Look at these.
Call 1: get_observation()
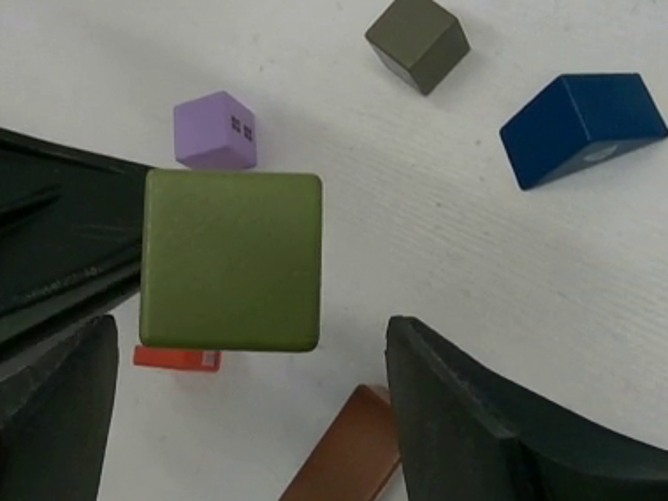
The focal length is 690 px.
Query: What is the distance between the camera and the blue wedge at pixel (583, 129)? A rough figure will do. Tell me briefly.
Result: Depth: 26 cm.
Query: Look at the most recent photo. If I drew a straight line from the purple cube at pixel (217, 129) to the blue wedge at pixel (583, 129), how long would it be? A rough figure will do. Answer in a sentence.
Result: It's about 16 cm.
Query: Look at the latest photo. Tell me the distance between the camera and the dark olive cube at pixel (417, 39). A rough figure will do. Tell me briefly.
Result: About 29 cm.
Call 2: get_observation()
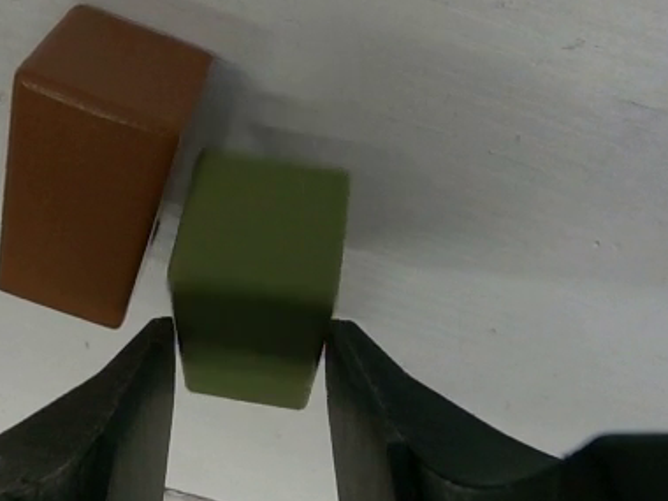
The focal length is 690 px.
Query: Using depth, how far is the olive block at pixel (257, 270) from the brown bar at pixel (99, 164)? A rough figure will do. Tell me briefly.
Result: Just about 3 cm.
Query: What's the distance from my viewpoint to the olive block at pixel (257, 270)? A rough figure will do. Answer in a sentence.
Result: That's 12 cm.
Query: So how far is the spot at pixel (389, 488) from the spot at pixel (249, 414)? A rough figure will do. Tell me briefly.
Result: Roughly 15 cm.
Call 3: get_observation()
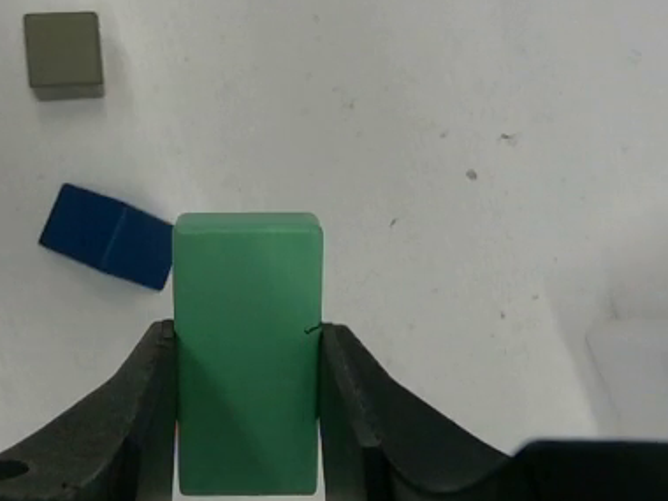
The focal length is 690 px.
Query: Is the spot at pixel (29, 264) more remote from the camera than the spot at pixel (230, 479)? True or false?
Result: true
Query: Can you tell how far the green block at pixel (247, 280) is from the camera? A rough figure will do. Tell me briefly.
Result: Approximately 14 cm.
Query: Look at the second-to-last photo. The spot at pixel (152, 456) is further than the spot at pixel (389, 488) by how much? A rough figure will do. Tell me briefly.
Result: 3 cm, approximately.
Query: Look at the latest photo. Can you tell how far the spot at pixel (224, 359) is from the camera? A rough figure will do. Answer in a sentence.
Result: I'd say 14 cm.
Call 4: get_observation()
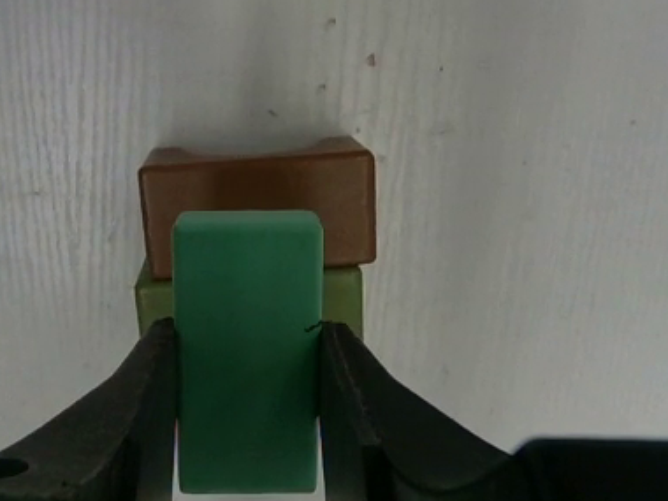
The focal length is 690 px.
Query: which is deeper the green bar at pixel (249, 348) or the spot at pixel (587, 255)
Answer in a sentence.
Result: That would be the spot at pixel (587, 255).
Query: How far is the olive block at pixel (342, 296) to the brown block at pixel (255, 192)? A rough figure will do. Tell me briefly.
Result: Estimated: 4 cm.
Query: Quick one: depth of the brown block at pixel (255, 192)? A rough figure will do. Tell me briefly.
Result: 17 cm from the camera.
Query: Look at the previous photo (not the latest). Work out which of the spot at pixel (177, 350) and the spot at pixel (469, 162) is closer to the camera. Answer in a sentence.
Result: That would be the spot at pixel (177, 350).
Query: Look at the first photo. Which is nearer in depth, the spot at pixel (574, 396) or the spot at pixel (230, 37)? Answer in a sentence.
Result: The spot at pixel (574, 396) is nearer the lens.
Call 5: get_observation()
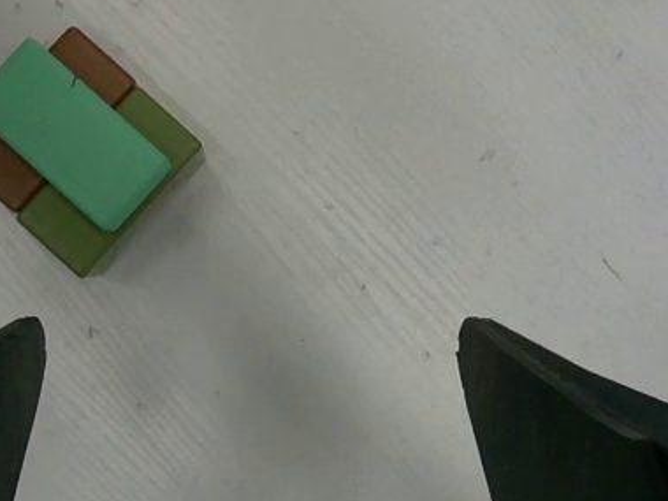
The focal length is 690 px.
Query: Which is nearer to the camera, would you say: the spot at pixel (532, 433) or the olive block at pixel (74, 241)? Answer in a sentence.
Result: The spot at pixel (532, 433) is in front.
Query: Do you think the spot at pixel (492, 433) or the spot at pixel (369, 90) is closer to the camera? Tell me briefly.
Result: The spot at pixel (492, 433), it seems.
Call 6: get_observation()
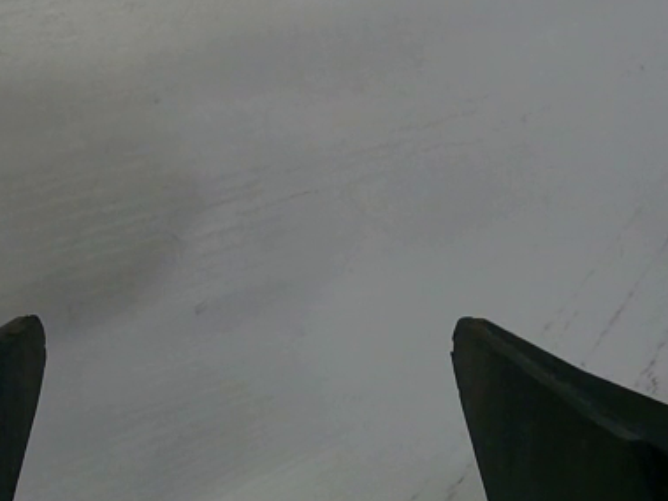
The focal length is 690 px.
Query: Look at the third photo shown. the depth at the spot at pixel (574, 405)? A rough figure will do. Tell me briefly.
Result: 36 cm, roughly.
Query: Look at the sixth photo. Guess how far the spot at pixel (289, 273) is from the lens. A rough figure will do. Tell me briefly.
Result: Roughly 23 cm.
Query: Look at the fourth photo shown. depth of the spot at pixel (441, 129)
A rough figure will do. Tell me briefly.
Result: About 21 cm.
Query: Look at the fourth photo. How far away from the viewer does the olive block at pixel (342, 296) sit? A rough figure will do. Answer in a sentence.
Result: It's about 18 cm away.
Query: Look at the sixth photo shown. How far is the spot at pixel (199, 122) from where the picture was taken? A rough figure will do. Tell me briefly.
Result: Looks like 20 cm.
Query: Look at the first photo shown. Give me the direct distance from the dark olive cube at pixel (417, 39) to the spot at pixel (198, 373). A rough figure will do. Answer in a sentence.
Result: My estimate is 18 cm.
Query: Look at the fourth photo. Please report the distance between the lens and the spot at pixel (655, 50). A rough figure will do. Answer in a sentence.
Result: Its depth is about 21 cm.
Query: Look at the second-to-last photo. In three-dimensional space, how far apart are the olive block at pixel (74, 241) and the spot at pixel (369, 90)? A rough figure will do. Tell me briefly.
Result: Roughly 12 cm.
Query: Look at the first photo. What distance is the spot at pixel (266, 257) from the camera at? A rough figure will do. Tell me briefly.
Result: Approximately 11 cm.
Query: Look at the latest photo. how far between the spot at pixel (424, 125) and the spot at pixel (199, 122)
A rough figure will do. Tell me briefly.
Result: About 8 cm, straight-line.
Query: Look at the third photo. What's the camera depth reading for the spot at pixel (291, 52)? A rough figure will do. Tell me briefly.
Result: Maybe 32 cm.
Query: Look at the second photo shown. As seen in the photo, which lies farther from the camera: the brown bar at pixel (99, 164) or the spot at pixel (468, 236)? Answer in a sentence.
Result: The more distant is the spot at pixel (468, 236).
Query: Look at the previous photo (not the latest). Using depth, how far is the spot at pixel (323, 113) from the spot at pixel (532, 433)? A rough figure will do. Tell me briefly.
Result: approx 17 cm
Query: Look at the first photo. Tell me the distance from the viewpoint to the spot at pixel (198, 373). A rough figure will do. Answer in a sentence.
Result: The camera is 33 cm from the spot at pixel (198, 373).
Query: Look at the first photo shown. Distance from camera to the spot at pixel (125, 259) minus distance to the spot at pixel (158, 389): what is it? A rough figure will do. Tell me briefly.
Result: Something like -19 cm.
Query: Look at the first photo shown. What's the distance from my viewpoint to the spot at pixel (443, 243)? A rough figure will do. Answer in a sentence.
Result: It's about 30 cm away.
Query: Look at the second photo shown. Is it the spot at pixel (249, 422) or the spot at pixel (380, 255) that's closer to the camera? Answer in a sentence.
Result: That's the spot at pixel (380, 255).
